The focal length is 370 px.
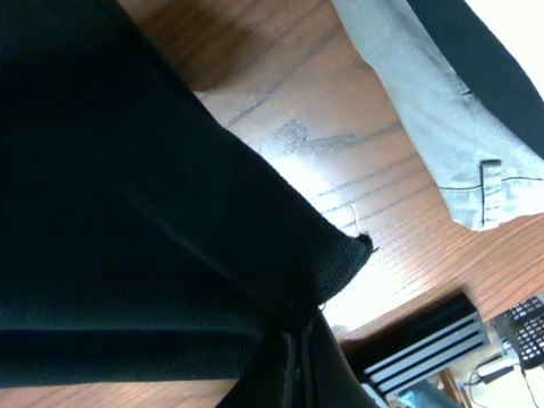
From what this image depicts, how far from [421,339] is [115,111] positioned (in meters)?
0.27

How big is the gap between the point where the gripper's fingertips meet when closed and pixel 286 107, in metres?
0.12

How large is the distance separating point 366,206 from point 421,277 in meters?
0.09

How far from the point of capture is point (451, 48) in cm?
14.9

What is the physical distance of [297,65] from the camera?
0.559 ft

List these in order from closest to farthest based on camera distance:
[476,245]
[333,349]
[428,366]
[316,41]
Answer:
[333,349]
[316,41]
[476,245]
[428,366]

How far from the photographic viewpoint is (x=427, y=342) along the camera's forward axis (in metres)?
0.29

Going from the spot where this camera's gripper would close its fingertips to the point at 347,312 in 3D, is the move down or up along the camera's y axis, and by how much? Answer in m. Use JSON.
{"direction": "down", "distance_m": 0.048}

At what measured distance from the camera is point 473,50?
0.14 m

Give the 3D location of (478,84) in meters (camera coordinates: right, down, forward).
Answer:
(0.092, -0.053, 0.156)

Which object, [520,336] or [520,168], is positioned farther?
[520,336]

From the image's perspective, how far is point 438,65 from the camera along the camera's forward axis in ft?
0.51

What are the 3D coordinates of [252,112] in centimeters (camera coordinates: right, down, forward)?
(-0.9, -4.4, 18.0)

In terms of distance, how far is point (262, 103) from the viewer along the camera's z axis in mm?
178

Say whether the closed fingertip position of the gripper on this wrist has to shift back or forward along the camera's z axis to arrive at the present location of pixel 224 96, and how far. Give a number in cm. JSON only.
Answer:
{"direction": "forward", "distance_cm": 7.9}

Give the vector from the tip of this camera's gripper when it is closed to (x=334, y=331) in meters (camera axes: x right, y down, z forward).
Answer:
(0.043, 0.066, 0.193)

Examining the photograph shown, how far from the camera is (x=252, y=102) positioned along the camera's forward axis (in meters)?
0.18

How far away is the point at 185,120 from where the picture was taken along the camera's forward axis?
0.528ft

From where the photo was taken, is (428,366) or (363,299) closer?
(363,299)

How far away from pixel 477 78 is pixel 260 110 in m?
0.10

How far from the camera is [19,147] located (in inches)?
6.45

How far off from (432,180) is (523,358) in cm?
194.7

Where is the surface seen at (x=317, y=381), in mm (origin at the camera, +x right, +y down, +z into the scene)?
(8, 29, 60)

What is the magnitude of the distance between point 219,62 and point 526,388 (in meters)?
2.72

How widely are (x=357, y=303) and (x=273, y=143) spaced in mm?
148

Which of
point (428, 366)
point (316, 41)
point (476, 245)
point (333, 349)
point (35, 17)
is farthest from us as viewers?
point (428, 366)

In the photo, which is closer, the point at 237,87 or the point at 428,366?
the point at 237,87
